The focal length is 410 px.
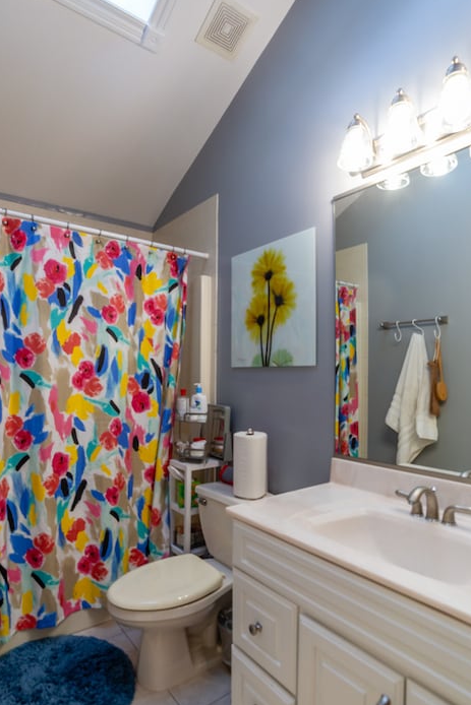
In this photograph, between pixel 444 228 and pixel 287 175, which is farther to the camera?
pixel 287 175

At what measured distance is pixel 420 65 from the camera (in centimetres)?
129

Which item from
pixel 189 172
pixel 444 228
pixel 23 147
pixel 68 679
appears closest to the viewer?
pixel 444 228

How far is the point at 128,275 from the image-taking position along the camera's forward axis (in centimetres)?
209

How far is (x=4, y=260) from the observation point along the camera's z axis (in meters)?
1.75

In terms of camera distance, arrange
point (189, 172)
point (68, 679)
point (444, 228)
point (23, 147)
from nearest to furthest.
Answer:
point (444, 228)
point (68, 679)
point (23, 147)
point (189, 172)

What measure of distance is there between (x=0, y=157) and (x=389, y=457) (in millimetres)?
2330

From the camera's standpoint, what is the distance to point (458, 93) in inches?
44.5

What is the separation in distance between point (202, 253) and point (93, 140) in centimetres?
83

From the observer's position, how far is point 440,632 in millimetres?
745

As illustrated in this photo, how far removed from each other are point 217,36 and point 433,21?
1012 mm

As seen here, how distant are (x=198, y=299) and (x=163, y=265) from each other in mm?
267

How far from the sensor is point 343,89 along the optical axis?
1540mm

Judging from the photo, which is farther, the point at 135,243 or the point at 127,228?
the point at 127,228

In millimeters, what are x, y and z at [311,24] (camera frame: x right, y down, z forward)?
(326, -1404, 1679)

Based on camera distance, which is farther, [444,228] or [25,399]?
[25,399]

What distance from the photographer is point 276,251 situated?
182 cm

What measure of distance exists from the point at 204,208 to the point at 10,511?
70.0 inches

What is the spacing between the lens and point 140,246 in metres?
2.11

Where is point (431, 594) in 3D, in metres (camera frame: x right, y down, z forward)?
(0.36, 0.44, 0.76)

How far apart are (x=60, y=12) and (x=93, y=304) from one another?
1226mm

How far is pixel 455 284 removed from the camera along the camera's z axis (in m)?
1.21

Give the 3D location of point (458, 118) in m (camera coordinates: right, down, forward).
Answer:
(0.65, -0.68, 1.15)
